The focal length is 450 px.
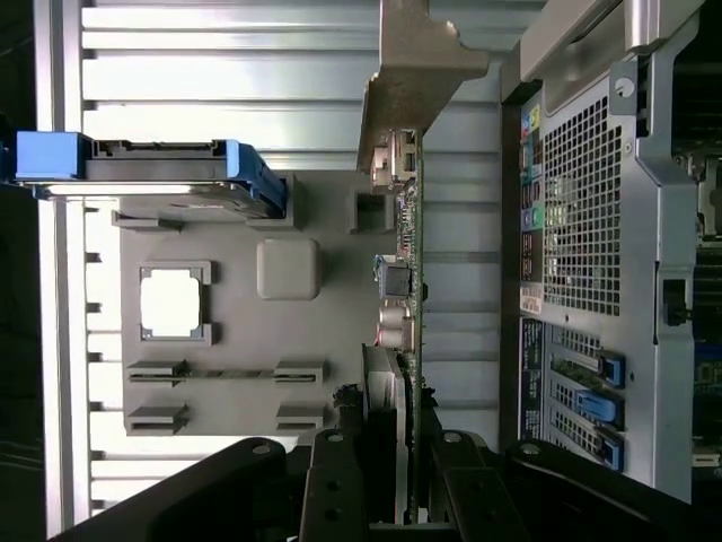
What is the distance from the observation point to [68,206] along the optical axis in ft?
1.139

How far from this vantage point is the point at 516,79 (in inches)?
11.99

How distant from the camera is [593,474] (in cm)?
9.2

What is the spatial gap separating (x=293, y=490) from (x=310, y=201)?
265 mm

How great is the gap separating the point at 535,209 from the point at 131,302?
0.307 m

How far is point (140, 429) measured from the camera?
0.323 m

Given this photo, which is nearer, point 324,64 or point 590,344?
point 590,344

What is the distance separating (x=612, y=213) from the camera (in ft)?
0.727

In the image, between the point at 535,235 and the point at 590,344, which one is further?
the point at 535,235

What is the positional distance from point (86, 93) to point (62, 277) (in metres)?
0.147

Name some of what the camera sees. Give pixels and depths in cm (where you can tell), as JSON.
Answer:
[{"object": "silver end bracket", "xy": [411, 67]}, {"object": "gpu", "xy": [408, 282], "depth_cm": 14.2}, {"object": "holder", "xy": [289, 361], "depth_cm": 34.4}]

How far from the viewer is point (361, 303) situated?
34.7 cm

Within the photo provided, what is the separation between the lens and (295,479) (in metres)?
0.100

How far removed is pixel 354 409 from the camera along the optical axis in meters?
0.131

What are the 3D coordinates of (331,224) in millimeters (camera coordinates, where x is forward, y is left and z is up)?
(343, 22, 40)

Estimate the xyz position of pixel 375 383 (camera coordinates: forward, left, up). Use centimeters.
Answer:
(13.5, -0.5, -3.2)

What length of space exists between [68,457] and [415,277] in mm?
364
